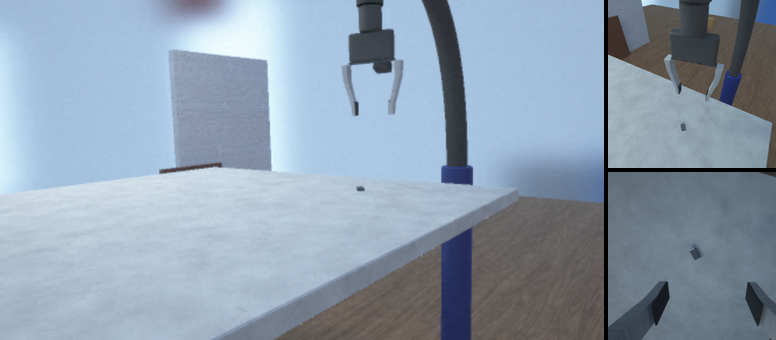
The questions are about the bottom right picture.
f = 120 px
Determine the distance from the USB stick at pixel (x=694, y=252) to the surface at (x=718, y=236). Use a full sentence.

The USB stick at pixel (x=694, y=252) and the surface at (x=718, y=236) are 7.0 centimetres apart.

Camera-to-USB stick at pixel (x=694, y=252) range? Use a full sentence.

The USB stick at pixel (x=694, y=252) has a depth from the camera of 28.8 centimetres.

how far the surface at (x=645, y=236) from the surface at (x=645, y=192)
Use a full sentence.

A string stretched from the surface at (x=645, y=236) to the surface at (x=645, y=192) would measure 9.6 centimetres.

